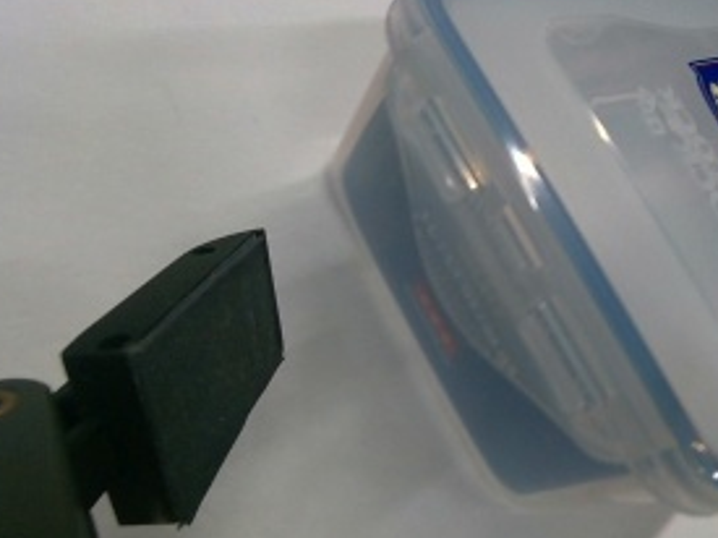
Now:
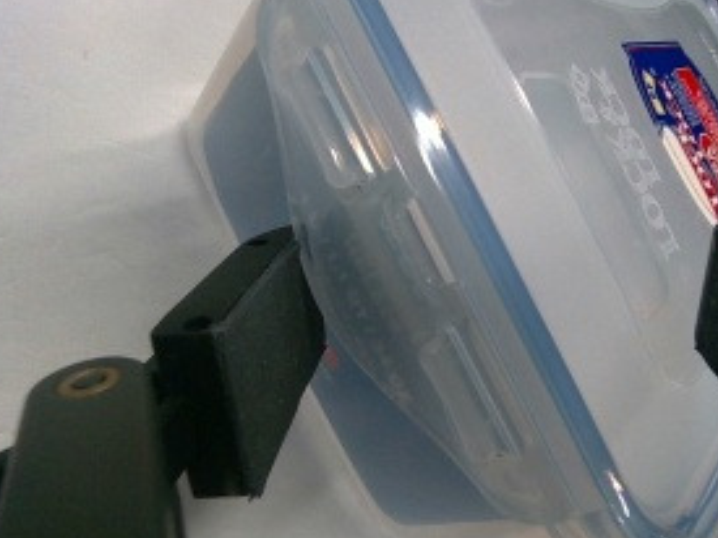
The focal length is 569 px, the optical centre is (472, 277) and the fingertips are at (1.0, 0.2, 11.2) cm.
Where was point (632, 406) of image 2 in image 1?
[710, 374]
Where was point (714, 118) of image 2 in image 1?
out of view
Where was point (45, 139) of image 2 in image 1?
[233, 187]
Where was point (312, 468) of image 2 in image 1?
[439, 448]
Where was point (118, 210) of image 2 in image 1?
[284, 236]
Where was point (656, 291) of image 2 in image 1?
out of view
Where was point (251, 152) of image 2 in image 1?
[381, 183]
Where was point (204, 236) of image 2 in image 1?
[345, 252]
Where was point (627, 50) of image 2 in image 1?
[695, 68]
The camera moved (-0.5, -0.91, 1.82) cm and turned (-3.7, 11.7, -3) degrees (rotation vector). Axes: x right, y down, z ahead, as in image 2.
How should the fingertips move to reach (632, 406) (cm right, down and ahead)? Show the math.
Same point in image 1: (710, 374)
Lens distortion: small
Corrected for the turn = (710, 374) rotated by (3.7, -11.7, 3) degrees = (577, 340)
Shift in y = 340 - 406 = -66 px
Pixels from centre = 340 - 277 = 63 px
Depth = (focal length * move down - pixels from centre * move ahead) / shift = (569 * (-0.91) - 63 * 1.82) / (-66) = (-517.79 - 114.66) / (-66) = -632.45 / (-66) = 9.6 cm
Right of the camera = (x - centre x) * depth / focal length = (632 - 472) * 9.6 / 569 = 2.7 cm
Down from the camera = (y - centre y) * depth / focal length = (406 - 277) * 9.6 / 569 = 2.2 cm
From the fingertips = (right, down, depth) - fingertips = (2.7, 2.2, 9.6) - (1.0, 0.2, 11.2) = (1.7, 2.0, -1.6) cm
Between the fingers? maybe
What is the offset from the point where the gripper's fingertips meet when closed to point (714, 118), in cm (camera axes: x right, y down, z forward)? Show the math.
Same point in image 1: out of view, so can't triangulate
Estimated depth: about 15.5 cm
Right of the camera = (x - centre x) * depth / focal length = (714 - 472) * 15.5 / 569 = 6.6 cm
Down from the camera = (y - centre y) * depth / focal length = (118 - 277) * 15.5 / 569 = -4.3 cm
From the fingertips = (right, down, depth) - fingertips = (6.6, -4.3, 15.5) - (1.0, 0.2, 11.2) = (5.6, -4.5, 4.3) cm
Between the fingers? no
